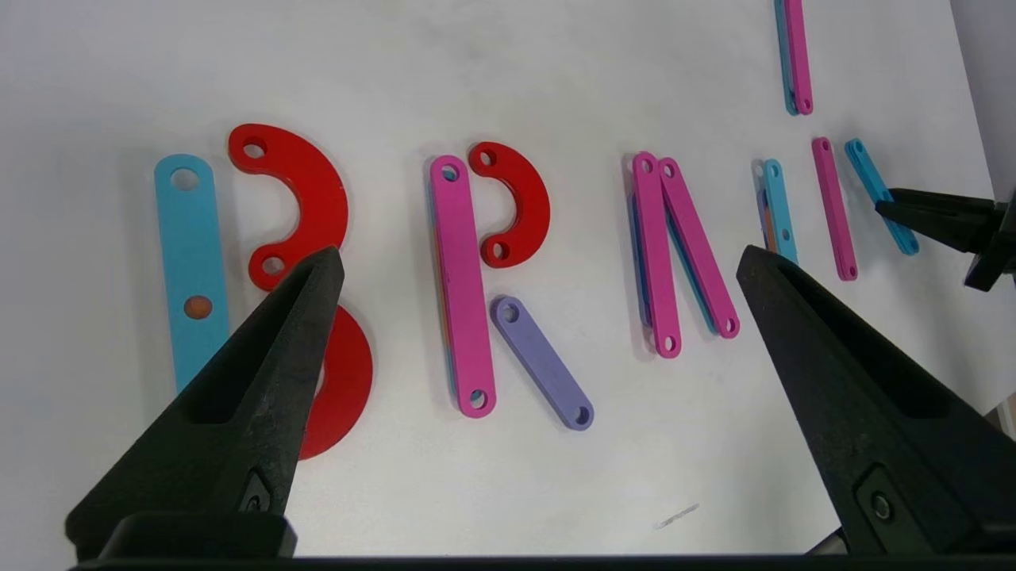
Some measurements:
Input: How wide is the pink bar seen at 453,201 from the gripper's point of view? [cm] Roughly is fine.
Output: 2 cm
